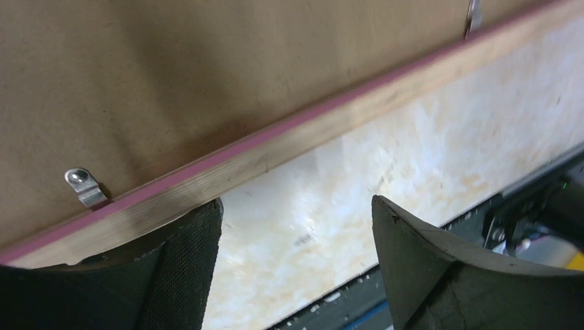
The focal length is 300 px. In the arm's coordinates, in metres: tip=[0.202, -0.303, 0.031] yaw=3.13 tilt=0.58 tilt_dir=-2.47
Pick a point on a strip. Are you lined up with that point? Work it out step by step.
Strip: at (159, 202)
Where the gripper would land: (280, 184)
Offset right in the picture ~ -0.060 m
Offset up in the picture ~ 0.013 m (as if seen from straight overhead; perspective puts the point's pixel below the landing spot)
Picture right, in the arm's axes = (cos(yaw), sin(yaw)) = (cos(3.13), sin(3.13)) = (-1.000, 0.012)
Picture up, in the arm's axes = (-sin(yaw), cos(yaw)) = (-0.012, -1.000)
Move = offset right * picture right + offset up * picture up = -0.060 * (-1.000, 0.012) + 0.013 * (-0.012, -1.000) = (0.060, -0.014) m
Target = tip + move = (0.202, -0.303) + (0.060, -0.014) = (0.262, -0.317) m
Distance to move = sqrt(0.060**2 + (-0.014)**2) = 0.062 m
Lined up (within 0.02 m)? 0.062 >= 0.02, so no
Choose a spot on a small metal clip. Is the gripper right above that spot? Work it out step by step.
Small metal clip: at (80, 179)
Where the gripper would land: (280, 184)
Offset right in the picture ~ -0.086 m
Offset up in the picture ~ 0.028 m
Picture right, in the arm's axes = (cos(yaw), sin(yaw)) = (cos(3.13), sin(3.13)) = (-1.000, 0.012)
Picture up, in the arm's axes = (-sin(yaw), cos(yaw)) = (-0.012, -1.000)
Move = offset right * picture right + offset up * picture up = -0.086 * (-1.000, 0.012) + 0.028 * (-0.012, -1.000) = (0.086, -0.029) m
Target = tip + move = (0.202, -0.303) + (0.086, -0.029) = (0.288, -0.332) m
Distance to move = sqrt(0.086**2 + (-0.029)**2) = 0.091 m
Lined up (within 0.02 m)? 0.091 >= 0.02, so no
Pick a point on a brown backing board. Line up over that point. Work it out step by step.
Brown backing board: at (142, 82)
Where the gripper would land: (280, 184)
Offset right in the picture ~ -0.056 m
Offset up in the picture ~ 0.063 m
Picture right, in the arm's axes = (cos(yaw), sin(yaw)) = (cos(3.13), sin(3.13)) = (-1.000, 0.012)
Picture up, in the arm's axes = (-sin(yaw), cos(yaw)) = (-0.012, -1.000)
Move = offset right * picture right + offset up * picture up = -0.056 * (-1.000, 0.012) + 0.063 * (-0.012, -1.000) = (0.055, -0.064) m
Target = tip + move = (0.202, -0.303) + (0.055, -0.064) = (0.257, -0.367) m
Distance to move = sqrt(0.055**2 + (-0.064)**2) = 0.084 m
Lined up before moving (within 0.02 m)? 0.084 >= 0.02, so no
